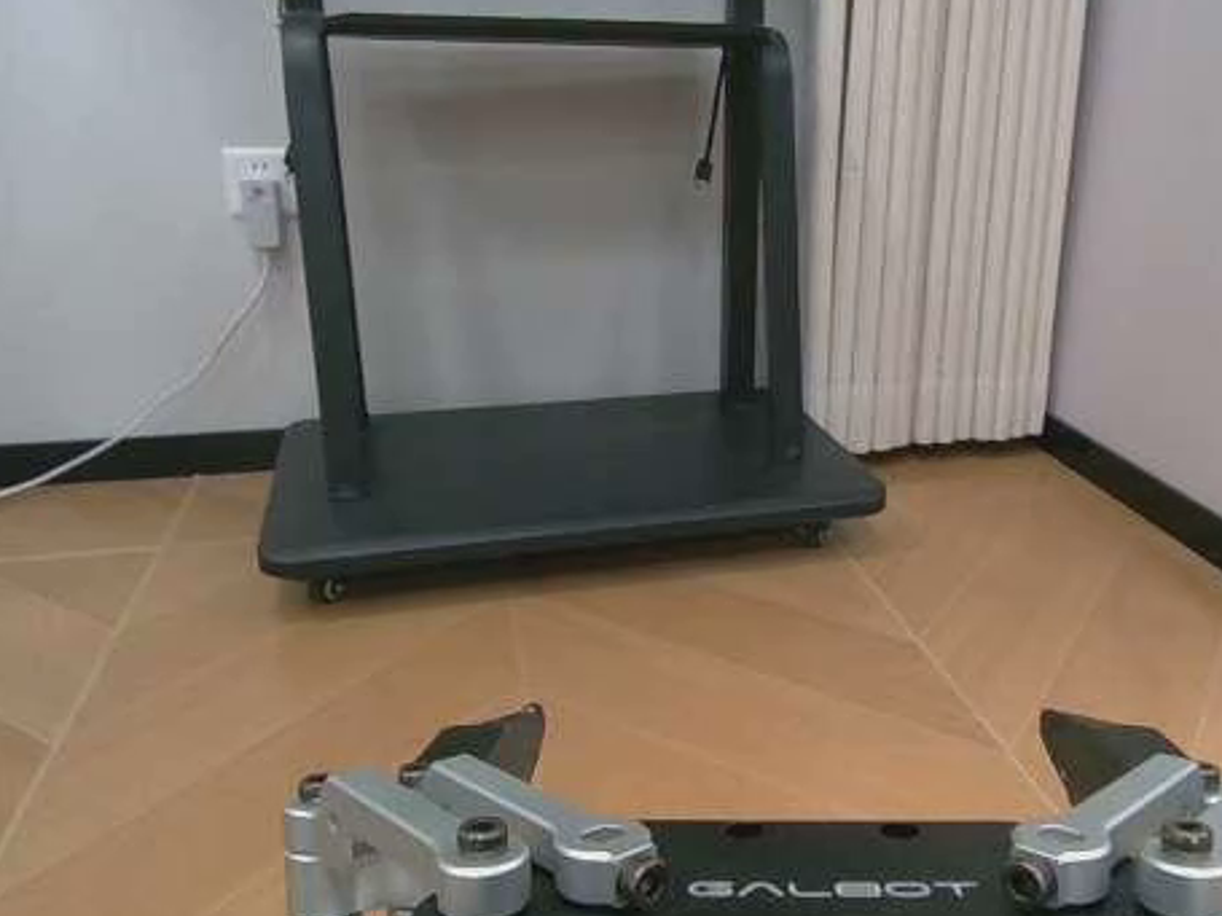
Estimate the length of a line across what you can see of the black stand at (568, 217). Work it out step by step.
Real size ≈ 55.0 cm
Edge pixels: (302, 217), (796, 217)
Size in the image = 796 - 302 = 494 px
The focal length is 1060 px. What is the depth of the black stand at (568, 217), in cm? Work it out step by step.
Distance = focal length · real size / size in the image = 1060 · 55.0 / 494 = 118.0 cm
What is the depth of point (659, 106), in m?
1.430
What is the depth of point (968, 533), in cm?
134.5
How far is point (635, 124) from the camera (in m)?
1.430
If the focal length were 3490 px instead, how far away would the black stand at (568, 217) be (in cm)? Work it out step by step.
Distance = focal length · real size / size in the image = 3490 · 55.0 / 494 = 388.6 cm
